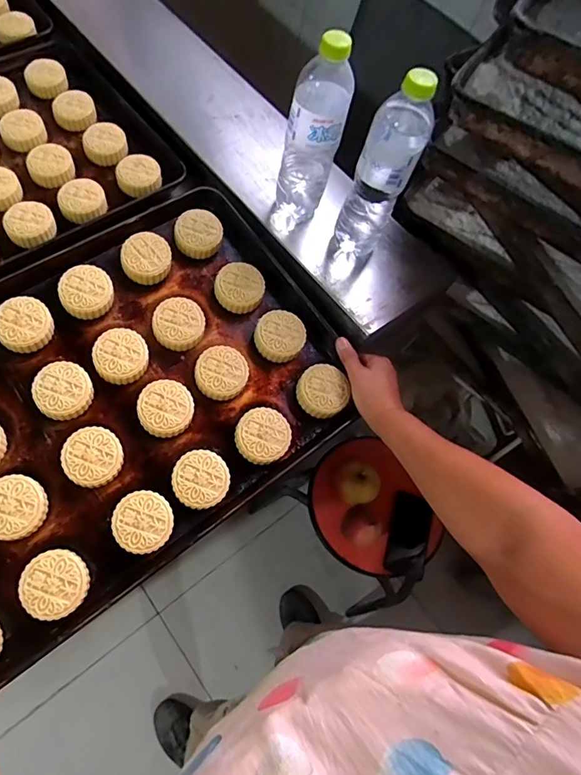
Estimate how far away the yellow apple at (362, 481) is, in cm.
92.4
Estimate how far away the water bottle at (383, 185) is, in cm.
56.2
